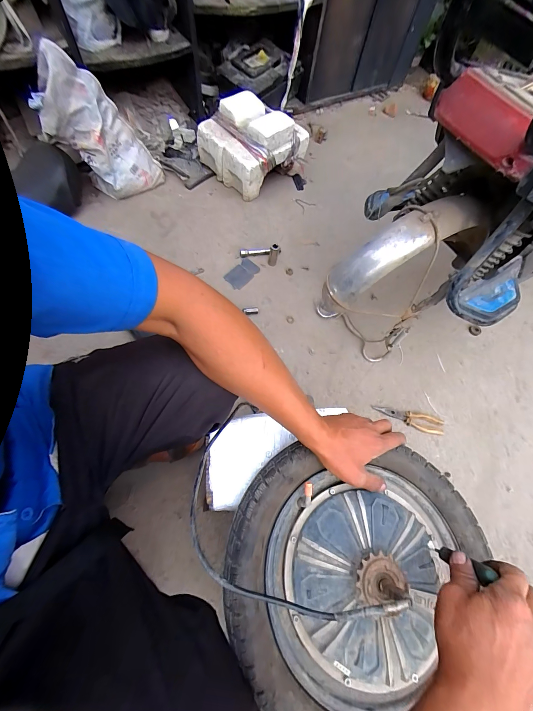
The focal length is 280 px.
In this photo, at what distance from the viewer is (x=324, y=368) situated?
852mm

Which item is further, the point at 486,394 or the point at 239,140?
the point at 239,140

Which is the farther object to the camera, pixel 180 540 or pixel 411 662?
pixel 180 540

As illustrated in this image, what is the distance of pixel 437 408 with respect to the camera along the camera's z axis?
828mm

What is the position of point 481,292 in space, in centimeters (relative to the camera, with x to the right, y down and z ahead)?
(43.2, -12.6, 57.1)

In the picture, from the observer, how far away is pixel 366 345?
87.3cm

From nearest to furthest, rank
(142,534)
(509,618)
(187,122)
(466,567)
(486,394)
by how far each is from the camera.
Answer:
(509,618)
(466,567)
(142,534)
(486,394)
(187,122)

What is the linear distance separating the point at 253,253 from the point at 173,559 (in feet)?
2.967

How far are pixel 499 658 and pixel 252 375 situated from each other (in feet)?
1.066

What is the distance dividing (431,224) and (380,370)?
0.453 m

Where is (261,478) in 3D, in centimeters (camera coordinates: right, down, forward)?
(-0.7, 17.6, 40.7)

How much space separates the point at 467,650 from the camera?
246 millimetres

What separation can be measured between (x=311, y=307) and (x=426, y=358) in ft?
1.284

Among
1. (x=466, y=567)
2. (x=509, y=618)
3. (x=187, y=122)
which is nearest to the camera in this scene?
(x=509, y=618)

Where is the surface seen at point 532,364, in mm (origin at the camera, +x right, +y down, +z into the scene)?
(856, 30, 916)

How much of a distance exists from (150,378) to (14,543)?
9.03 inches

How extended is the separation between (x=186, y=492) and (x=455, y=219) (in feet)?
2.608

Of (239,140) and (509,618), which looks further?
(239,140)

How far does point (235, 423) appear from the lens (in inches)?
19.04

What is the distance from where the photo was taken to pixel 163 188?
42.28 inches

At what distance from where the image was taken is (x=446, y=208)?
516mm

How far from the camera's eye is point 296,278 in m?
0.979

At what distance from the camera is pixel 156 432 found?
40.0cm
